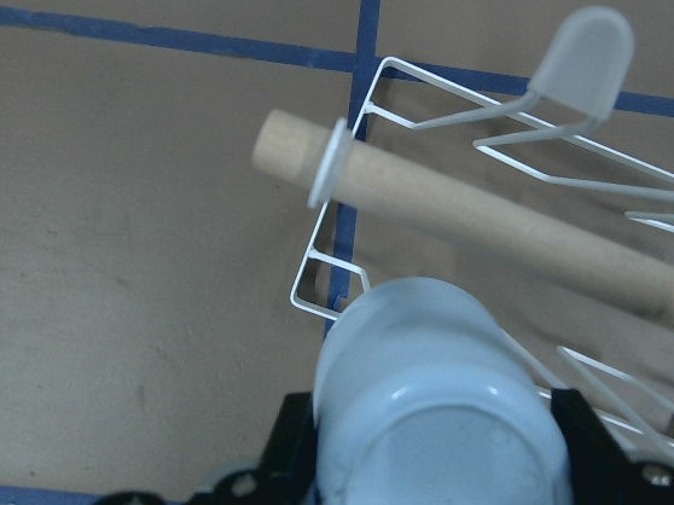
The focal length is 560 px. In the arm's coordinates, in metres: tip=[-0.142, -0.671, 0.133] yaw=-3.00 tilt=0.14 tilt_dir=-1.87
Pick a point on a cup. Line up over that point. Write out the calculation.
Cup: pixel (429, 389)
Going straight down, the gripper lands at: (431, 421)
Error right in the picture: about -0.004 m
Error up in the picture: about 0.017 m
Picture right, in the arm's axes = (cos(yaw), sin(yaw)) = (cos(-3.00), sin(-3.00)) = (-0.990, -0.141)
Picture up, in the arm's axes = (-sin(yaw), cos(yaw)) = (0.141, -0.990)
Move = error right * picture right + error up * picture up = -0.004 * (-0.990, -0.141) + 0.017 * (0.141, -0.990) = (0.006, -0.016) m
Goal = tip + move = (-0.142, -0.671) + (0.006, -0.016) = (-0.136, -0.687) m
Length of the move = sqrt(0.006^2 + (-0.016)^2) = 0.017 m
Already lined up (within 0.02 m)? 0.017 < 0.02, so yes
